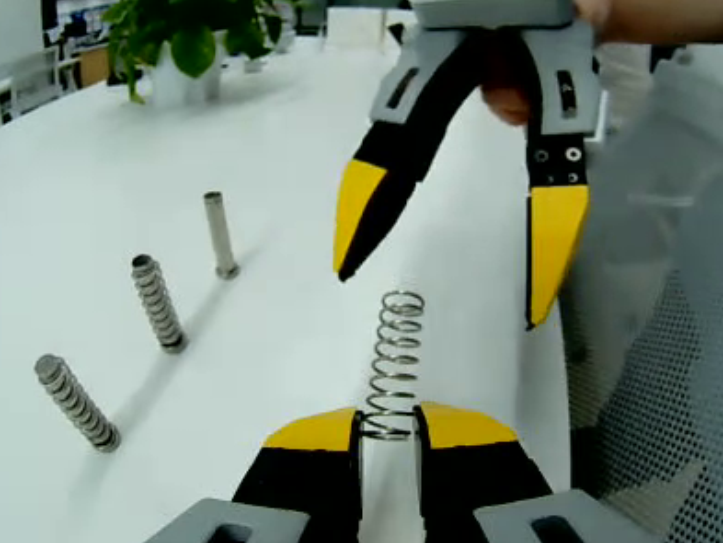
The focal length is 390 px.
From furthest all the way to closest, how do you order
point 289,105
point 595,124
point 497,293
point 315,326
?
1. point 289,105
2. point 497,293
3. point 315,326
4. point 595,124

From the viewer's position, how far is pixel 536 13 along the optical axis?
0.127 meters

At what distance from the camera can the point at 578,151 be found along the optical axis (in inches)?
4.87

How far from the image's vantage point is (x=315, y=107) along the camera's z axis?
585 millimetres

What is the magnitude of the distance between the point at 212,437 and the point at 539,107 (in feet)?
0.666

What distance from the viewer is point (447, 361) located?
20.5 cm

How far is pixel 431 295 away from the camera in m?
0.246

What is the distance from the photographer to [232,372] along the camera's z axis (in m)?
0.195

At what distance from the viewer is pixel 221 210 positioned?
0.227 m

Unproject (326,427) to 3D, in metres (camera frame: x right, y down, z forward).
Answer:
(-0.009, 0.041, 0.097)

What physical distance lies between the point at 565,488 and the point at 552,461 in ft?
0.053

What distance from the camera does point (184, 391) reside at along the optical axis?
182 millimetres

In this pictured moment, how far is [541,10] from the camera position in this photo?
4.89 inches

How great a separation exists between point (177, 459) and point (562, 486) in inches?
6.83

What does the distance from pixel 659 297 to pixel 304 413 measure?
221mm

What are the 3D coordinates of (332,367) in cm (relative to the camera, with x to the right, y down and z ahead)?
(-1.6, 5.1, 20.2)

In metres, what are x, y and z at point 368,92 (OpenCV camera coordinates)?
(0.012, -0.331, 0.676)

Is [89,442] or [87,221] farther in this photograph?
[87,221]

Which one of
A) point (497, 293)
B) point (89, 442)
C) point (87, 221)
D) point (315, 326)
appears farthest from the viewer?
point (87, 221)

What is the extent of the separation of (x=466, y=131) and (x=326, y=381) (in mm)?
437

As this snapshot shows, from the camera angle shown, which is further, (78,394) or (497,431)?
(78,394)

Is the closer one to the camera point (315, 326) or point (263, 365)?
point (263, 365)

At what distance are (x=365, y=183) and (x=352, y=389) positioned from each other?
0.101m
